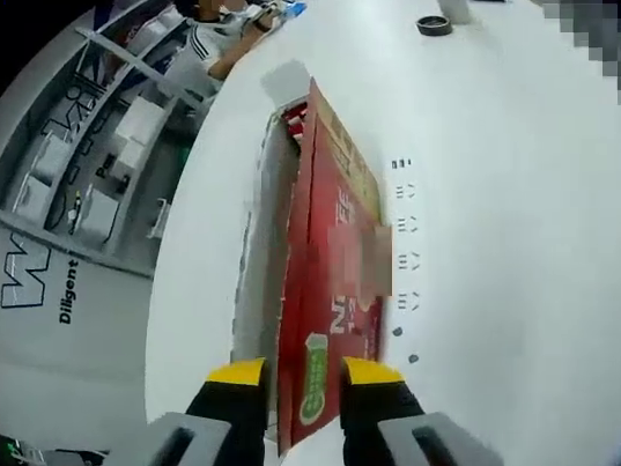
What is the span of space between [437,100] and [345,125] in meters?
0.155

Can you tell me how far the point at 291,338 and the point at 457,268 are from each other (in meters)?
0.195

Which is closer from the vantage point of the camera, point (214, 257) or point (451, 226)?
point (451, 226)

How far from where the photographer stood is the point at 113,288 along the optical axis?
1.590 m

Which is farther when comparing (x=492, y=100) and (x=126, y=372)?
(x=126, y=372)

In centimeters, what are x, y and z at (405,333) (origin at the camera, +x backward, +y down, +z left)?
(-22.0, 10.1, -9.7)

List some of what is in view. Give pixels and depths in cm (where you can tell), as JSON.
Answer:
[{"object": "white table", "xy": [505, 199], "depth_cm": 20.5}, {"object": "small dark ring", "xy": [434, 24]}]

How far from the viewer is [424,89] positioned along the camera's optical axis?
30.8 cm

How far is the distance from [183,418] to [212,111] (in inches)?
34.82

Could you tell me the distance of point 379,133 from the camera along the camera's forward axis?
0.323 metres

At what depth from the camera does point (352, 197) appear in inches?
7.95

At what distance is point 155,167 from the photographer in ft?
6.542

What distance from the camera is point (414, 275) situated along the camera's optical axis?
0.237 metres

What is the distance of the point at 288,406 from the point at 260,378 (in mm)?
27

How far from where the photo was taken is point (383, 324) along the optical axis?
236 millimetres

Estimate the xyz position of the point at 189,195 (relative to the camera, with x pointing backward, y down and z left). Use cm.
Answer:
(-56.9, -9.9, 31.1)

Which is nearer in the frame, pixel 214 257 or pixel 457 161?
pixel 457 161

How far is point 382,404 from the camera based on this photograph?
0.065 meters
